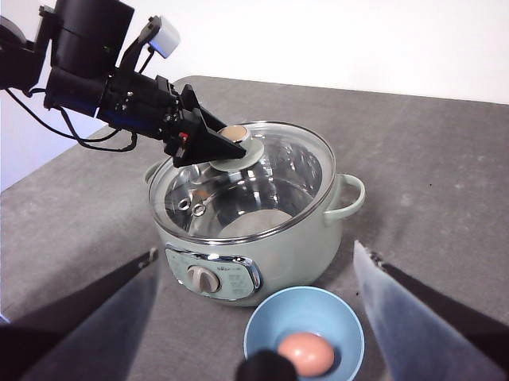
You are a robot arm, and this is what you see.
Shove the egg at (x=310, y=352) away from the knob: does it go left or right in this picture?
right

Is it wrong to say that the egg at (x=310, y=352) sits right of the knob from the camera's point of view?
no

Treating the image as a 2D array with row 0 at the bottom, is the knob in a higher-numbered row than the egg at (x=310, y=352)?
yes

